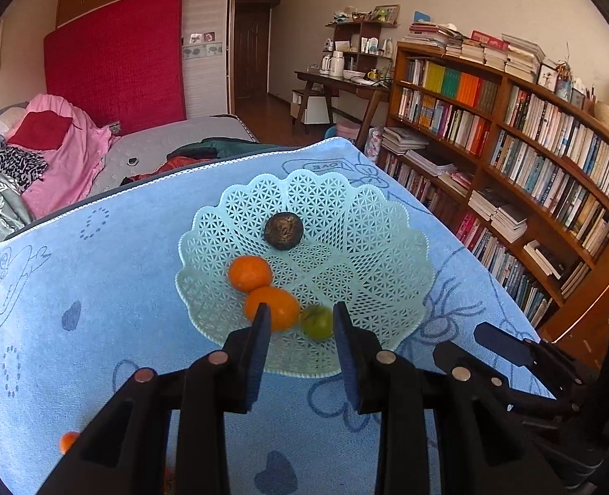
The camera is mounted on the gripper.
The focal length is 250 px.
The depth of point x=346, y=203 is 278 millimetres.
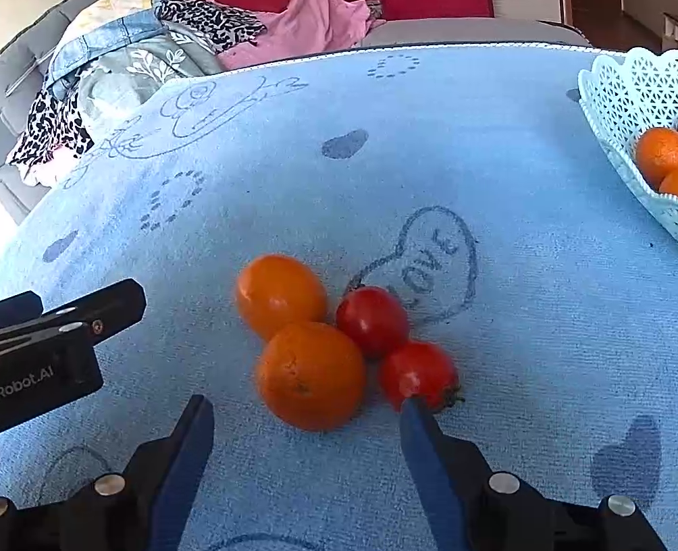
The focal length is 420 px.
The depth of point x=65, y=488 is 144 millimetres.
